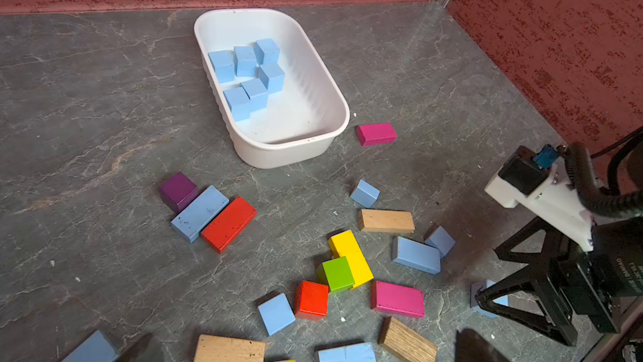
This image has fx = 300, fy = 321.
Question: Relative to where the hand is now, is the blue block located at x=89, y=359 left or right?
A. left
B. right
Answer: A

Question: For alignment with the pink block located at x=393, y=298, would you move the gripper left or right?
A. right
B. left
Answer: A

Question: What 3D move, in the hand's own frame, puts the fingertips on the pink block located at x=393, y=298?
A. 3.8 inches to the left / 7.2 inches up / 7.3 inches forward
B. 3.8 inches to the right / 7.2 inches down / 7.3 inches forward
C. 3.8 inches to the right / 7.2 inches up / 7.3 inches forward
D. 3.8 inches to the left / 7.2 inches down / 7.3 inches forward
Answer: B

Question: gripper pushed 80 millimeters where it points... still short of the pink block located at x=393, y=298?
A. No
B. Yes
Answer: B

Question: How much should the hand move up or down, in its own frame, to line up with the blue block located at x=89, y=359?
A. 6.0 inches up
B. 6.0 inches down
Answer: B

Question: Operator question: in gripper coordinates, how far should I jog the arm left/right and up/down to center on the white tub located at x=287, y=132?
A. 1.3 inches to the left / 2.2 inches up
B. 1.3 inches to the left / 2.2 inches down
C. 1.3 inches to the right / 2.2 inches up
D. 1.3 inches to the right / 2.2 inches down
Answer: B

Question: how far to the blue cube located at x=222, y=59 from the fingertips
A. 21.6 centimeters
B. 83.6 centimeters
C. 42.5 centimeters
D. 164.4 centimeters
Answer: C

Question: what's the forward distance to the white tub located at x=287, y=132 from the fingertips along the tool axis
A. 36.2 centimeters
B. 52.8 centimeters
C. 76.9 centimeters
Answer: A

